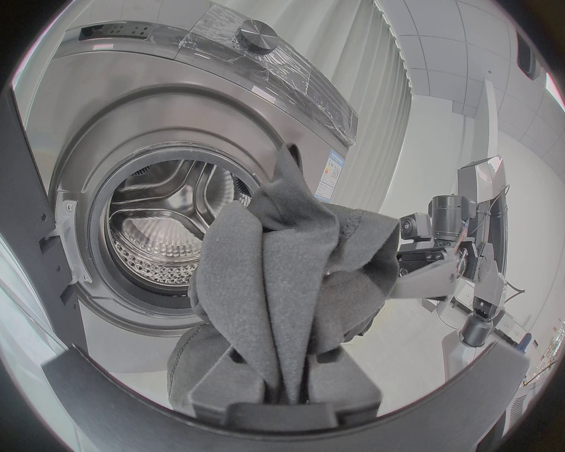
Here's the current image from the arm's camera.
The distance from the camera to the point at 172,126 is 13.9 centimetres.
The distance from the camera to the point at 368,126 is 106.3 centimetres.
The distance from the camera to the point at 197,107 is 14.3 centimetres.
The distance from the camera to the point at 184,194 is 41.6 centimetres.
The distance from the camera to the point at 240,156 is 20.8 centimetres.
